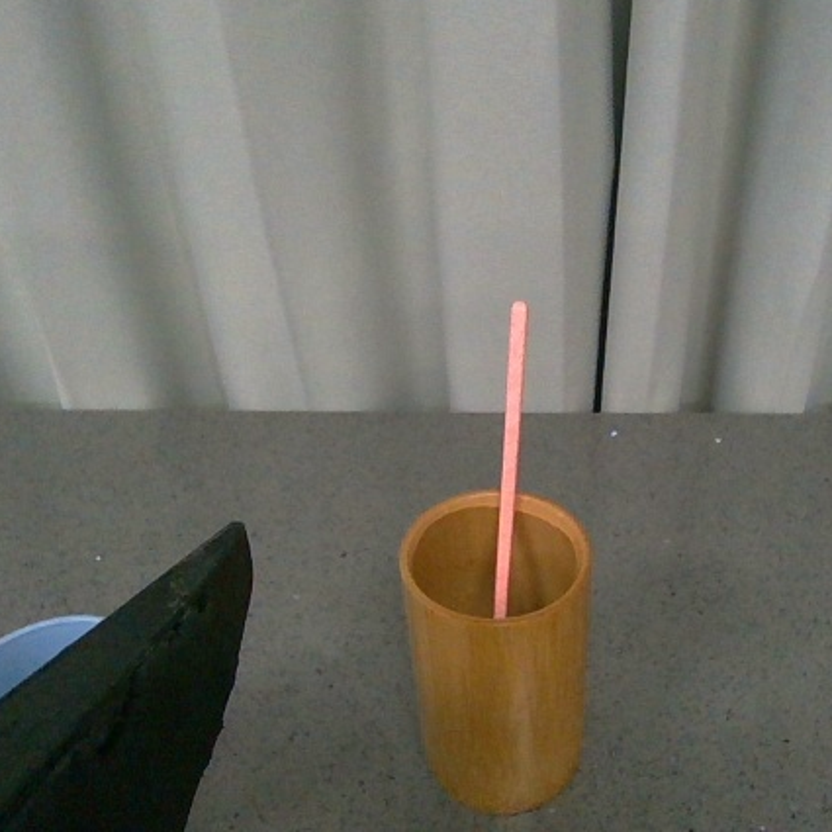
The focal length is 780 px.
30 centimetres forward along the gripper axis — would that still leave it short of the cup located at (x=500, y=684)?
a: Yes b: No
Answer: b: No
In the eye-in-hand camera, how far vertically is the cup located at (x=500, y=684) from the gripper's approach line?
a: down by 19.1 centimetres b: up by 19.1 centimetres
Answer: a: down by 19.1 centimetres
